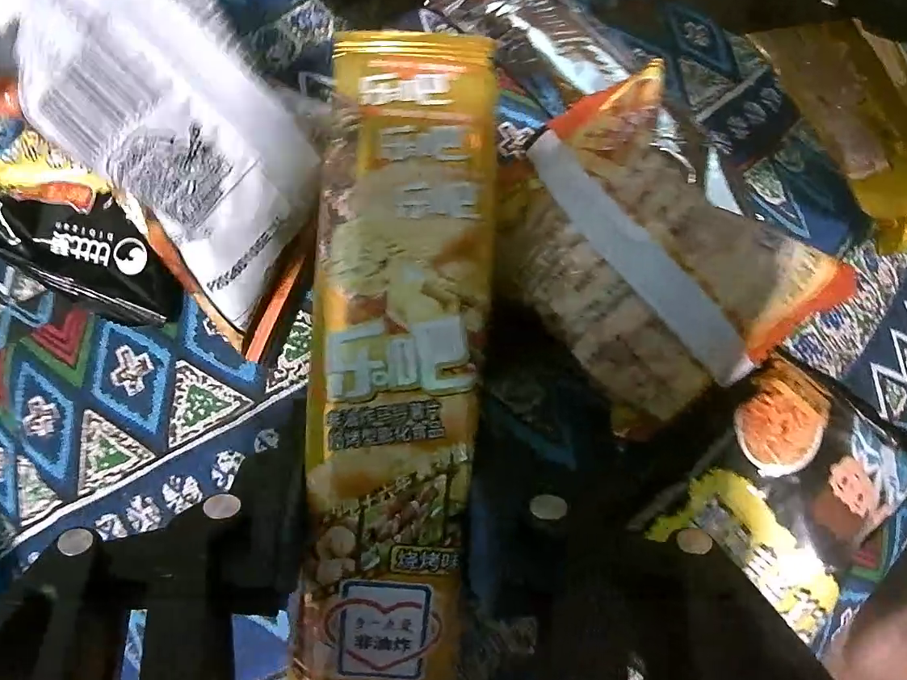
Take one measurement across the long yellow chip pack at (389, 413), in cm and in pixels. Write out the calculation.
True size ≈ 3.2 cm
Endpoints: (307, 408), (477, 420)
Size in pixels = √((477 - 307)² + (420 - 408)²) = 170 px
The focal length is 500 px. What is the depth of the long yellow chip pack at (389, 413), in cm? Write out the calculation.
Distance = focal length × true size / size in pixels = 500 × 3.2 / 170 = 9.4 cm
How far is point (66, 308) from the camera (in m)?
0.140
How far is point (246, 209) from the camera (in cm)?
11.1
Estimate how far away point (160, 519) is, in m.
0.121
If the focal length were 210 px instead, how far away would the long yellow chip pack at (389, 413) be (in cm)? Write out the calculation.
Distance = focal length × true size / size in pixels = 210 × 3.2 / 170 = 4.0 cm
